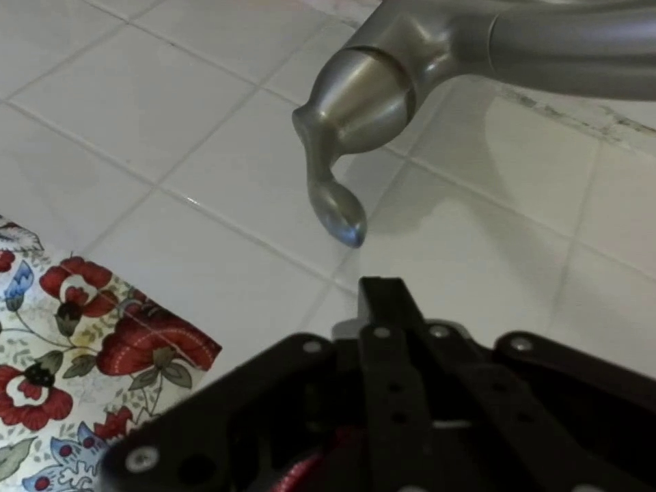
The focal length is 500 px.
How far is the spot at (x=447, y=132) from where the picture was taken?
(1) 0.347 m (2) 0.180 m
(1)
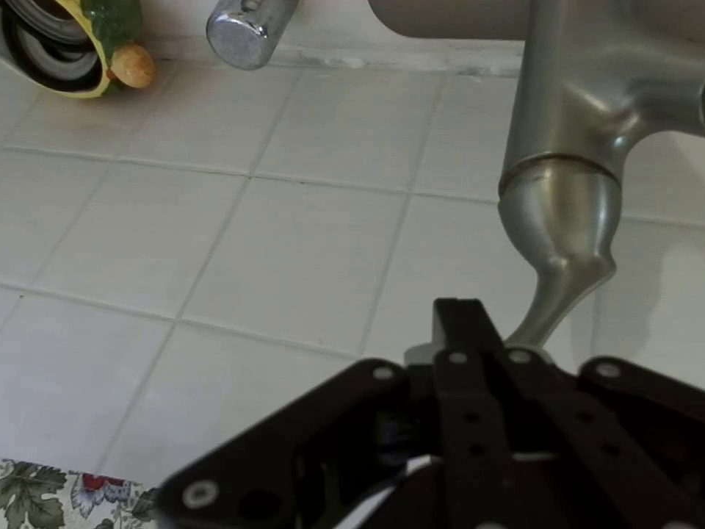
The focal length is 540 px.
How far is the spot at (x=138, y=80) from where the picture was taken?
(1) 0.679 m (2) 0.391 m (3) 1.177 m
(2)
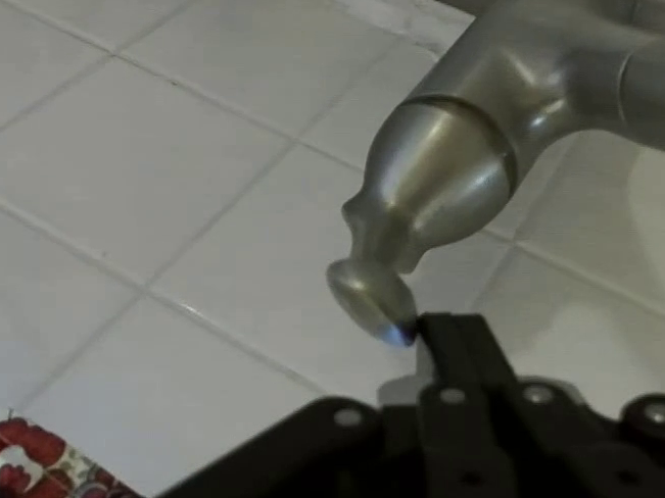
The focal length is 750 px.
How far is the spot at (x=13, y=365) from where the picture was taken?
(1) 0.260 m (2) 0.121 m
(1)
